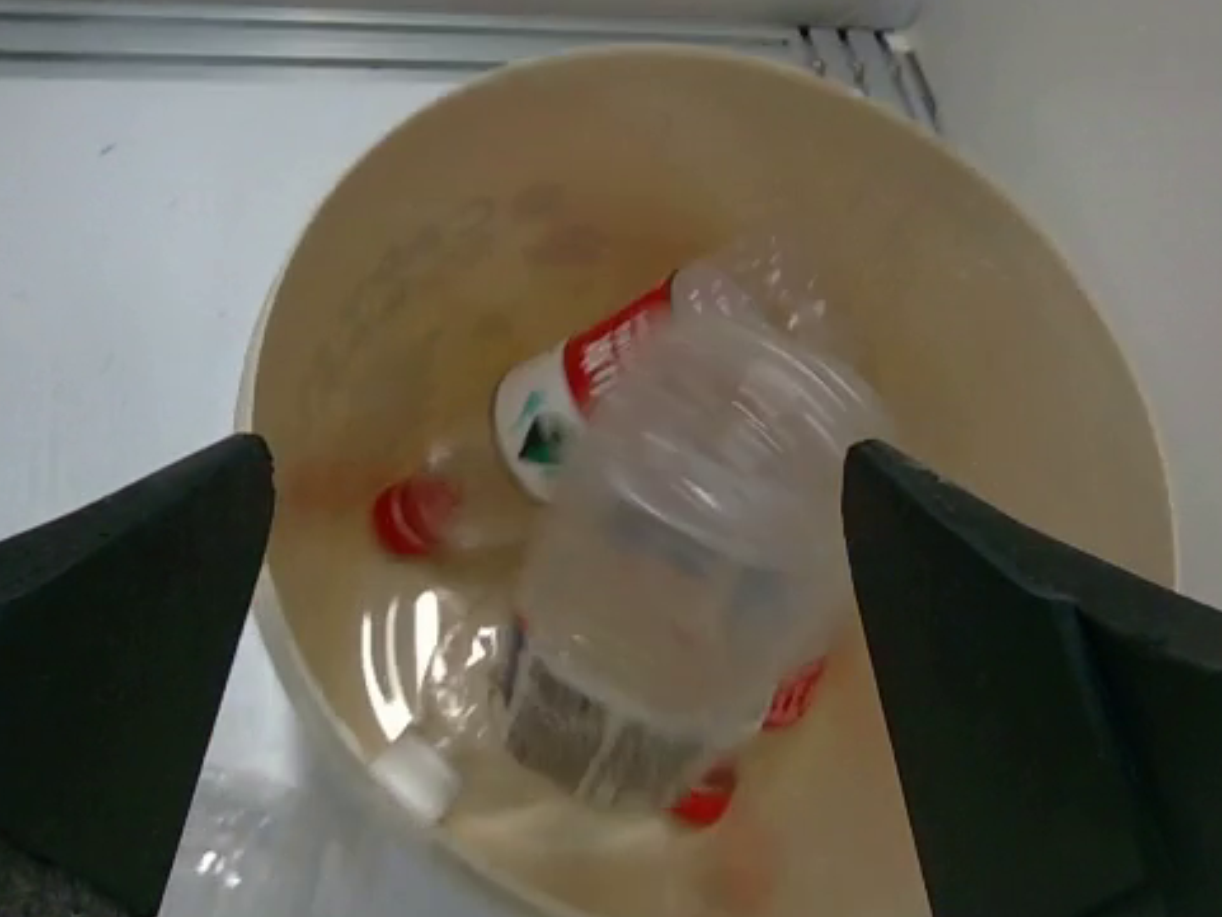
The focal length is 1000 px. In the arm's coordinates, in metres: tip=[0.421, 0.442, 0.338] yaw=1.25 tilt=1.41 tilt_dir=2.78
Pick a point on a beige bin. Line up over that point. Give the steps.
Beige bin: at (555, 186)
Where the gripper would land: (401, 754)
Gap right in the image: about 0.020 m
Gap up in the image: about 0.142 m
Image right, in the arm's axes = (cos(yaw), sin(yaw)) = (cos(1.25), sin(1.25)) = (0.315, 0.949)
Image up, in the arm's axes = (-sin(yaw), cos(yaw)) = (-0.949, 0.315)
Move = gap right * image right + gap up * image up = 0.020 * (0.315, 0.949) + 0.142 * (-0.949, 0.315) = (-0.128, 0.064) m
New position = tip + move = (0.421, 0.442) + (-0.128, 0.064) = (0.293, 0.506) m
Length of the move = sqrt((-0.128)^2 + 0.064^2) = 0.143 m
Lined up already (within 0.02 m)? 0.143 >= 0.02, so no
